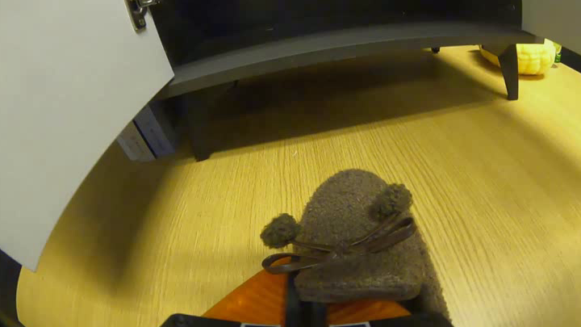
- Which of these two is further from the camera: pixel (123, 182), pixel (113, 277)? Return JSON.
- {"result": "pixel (123, 182)"}
- distance from camera to pixel (351, 20)? [millimeters] Return JSON.
- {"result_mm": 303}
- Work out how far pixel (173, 191) is from the camera's viewpoint. [millimeters] Return JSON.
- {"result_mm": 293}
- Depth estimate for pixel (214, 18), please. [millimeters] Return JSON.
- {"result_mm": 419}
- how much farther is pixel (413, 71) compared to pixel (452, 267)
[millimeters] Return JSON.
- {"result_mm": 239}
- What distance separates pixel (413, 71) from pixel (113, 277)? [millimeters] Return JSON.
- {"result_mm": 555}
